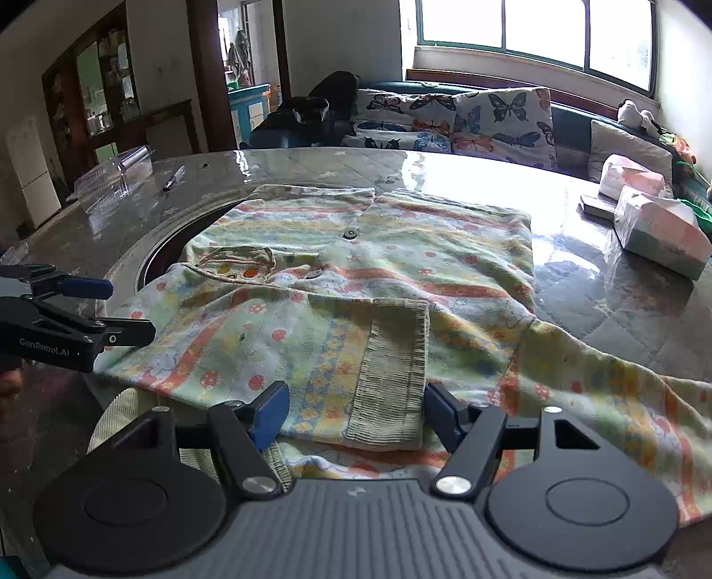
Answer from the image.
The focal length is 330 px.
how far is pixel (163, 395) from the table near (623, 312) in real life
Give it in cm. 33.4 cm
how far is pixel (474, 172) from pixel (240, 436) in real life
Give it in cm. 47.4 cm
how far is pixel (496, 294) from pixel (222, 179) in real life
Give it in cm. 45.1 cm
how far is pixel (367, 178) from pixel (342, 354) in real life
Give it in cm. 30.9 cm
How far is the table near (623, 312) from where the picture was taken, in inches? 8.1 in
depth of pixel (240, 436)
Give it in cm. 7.2 cm
